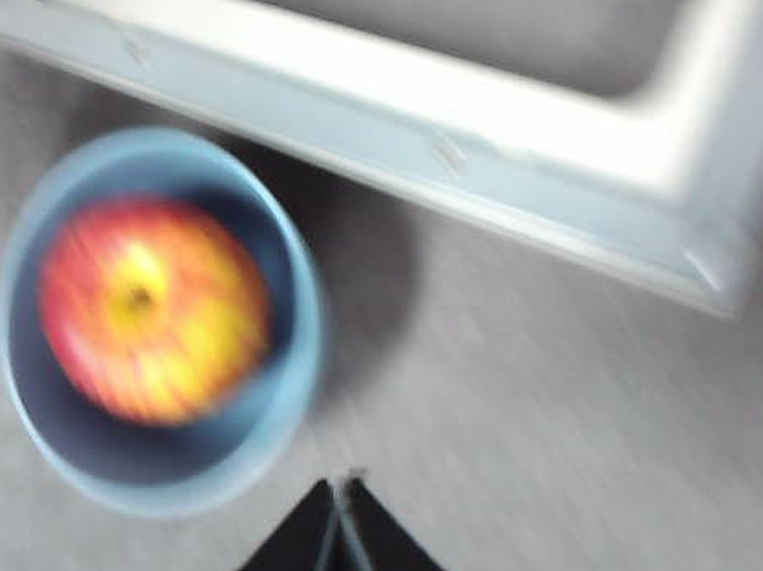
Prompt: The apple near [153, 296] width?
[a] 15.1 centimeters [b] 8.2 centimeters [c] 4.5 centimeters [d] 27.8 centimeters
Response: [b] 8.2 centimeters

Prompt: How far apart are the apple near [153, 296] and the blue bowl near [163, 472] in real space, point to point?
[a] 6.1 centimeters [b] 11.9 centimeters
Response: [a] 6.1 centimeters

